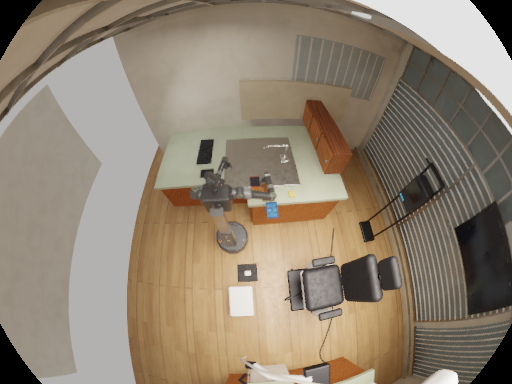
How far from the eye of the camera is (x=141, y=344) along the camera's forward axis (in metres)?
1.755

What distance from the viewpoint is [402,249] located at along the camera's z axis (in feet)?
7.722

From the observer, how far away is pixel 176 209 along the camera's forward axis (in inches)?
126.01

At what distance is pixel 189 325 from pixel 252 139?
3.316m

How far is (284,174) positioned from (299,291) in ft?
6.083

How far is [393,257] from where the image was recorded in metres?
1.097

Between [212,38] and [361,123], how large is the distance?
11.561 ft

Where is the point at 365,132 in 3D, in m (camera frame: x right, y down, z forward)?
(2.727, -1.482, 3.547)

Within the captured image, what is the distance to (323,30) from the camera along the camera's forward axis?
1682 millimetres

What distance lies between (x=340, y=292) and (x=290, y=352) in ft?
4.510

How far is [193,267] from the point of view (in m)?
2.635

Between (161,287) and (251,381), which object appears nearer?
(251,381)

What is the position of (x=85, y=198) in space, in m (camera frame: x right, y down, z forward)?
(-4.848, 0.185, 3.225)

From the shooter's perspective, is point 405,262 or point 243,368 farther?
point 405,262

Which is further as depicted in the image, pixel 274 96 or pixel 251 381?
pixel 274 96

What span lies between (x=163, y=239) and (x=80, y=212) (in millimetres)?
3091

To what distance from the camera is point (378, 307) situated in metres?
2.122

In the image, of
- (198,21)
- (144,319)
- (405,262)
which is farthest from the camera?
(405,262)

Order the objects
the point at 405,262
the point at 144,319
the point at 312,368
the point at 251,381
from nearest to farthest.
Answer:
1. the point at 312,368
2. the point at 251,381
3. the point at 144,319
4. the point at 405,262

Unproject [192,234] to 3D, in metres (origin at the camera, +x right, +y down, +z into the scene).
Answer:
(-1.154, 0.773, 2.945)

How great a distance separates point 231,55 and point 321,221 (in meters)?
3.269

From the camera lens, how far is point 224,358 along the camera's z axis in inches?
71.54

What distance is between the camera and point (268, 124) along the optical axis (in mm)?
3377
